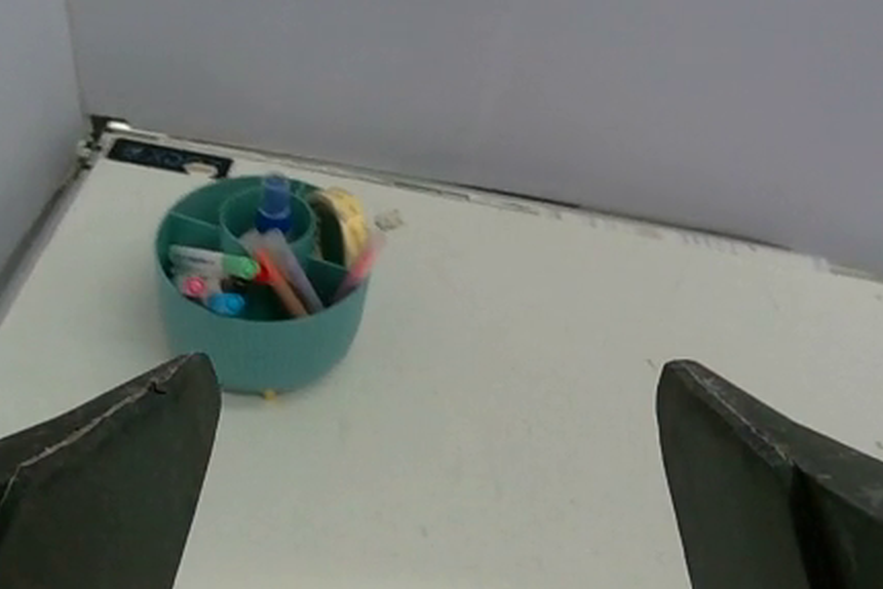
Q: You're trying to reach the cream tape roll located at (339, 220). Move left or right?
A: left
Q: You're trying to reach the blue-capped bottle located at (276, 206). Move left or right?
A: left
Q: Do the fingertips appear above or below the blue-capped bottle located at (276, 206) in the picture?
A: below
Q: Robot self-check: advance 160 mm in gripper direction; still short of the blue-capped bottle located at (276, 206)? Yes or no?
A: yes
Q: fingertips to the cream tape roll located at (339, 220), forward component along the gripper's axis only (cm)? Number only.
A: 29.9
